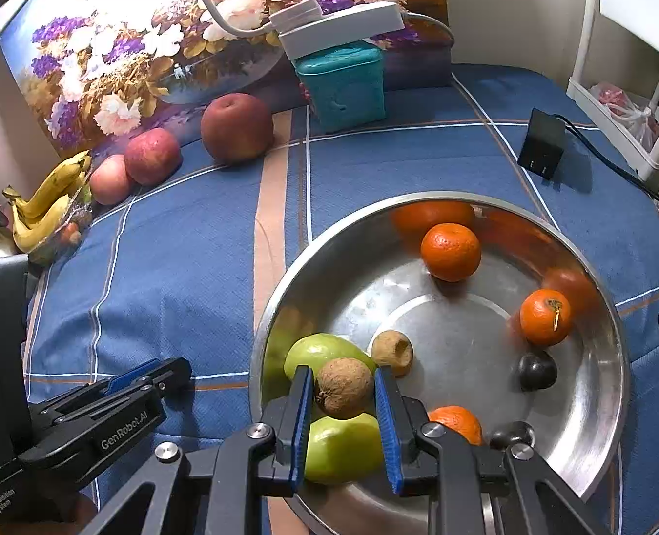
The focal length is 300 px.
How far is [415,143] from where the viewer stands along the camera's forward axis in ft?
0.867

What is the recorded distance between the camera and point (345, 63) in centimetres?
22.8

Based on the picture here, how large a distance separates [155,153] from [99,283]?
164mm

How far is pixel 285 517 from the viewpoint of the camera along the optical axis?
13.7 centimetres

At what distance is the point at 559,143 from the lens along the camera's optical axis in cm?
19.1

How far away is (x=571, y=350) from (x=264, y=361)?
200 millimetres

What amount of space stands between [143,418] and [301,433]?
90mm

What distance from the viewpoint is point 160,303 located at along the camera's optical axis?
0.231 m

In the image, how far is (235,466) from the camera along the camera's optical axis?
0.196 ft

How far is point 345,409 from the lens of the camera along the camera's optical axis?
0.109 metres

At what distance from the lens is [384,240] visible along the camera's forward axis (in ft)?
0.660

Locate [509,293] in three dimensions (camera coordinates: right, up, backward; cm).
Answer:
(12.4, -1.5, -17.9)

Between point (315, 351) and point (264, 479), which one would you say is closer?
point (264, 479)

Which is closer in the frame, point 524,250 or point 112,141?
point 524,250

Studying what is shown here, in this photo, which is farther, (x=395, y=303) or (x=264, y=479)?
(x=395, y=303)

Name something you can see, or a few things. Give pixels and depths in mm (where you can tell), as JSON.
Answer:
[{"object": "green apples", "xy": [327, 353]}, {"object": "small brown fruit", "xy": [344, 388], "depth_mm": 110}]

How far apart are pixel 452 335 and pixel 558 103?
1.255 ft

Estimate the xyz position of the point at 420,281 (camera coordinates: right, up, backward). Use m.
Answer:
(0.062, -0.009, -0.198)
